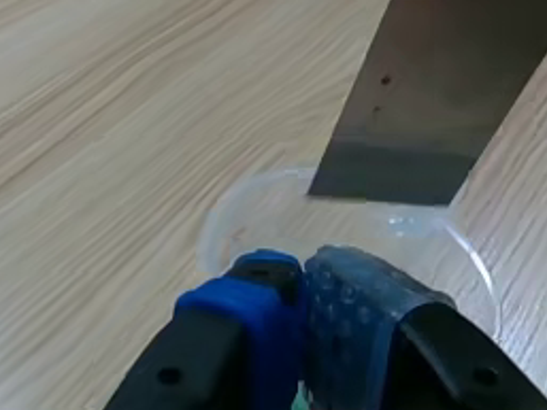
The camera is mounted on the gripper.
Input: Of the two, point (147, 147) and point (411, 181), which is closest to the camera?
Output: Point (411, 181).
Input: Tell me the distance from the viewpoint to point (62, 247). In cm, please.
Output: Roughly 34.9 centimetres from the viewpoint.
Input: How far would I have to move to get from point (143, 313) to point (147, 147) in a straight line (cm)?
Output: Somewhere around 10.4 centimetres.
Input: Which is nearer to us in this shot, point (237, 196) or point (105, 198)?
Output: Point (237, 196) sits closer.
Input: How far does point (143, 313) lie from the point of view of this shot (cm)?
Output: Somewhere near 33.2 centimetres.
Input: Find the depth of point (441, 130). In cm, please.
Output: Somewhere near 21.6 centimetres.
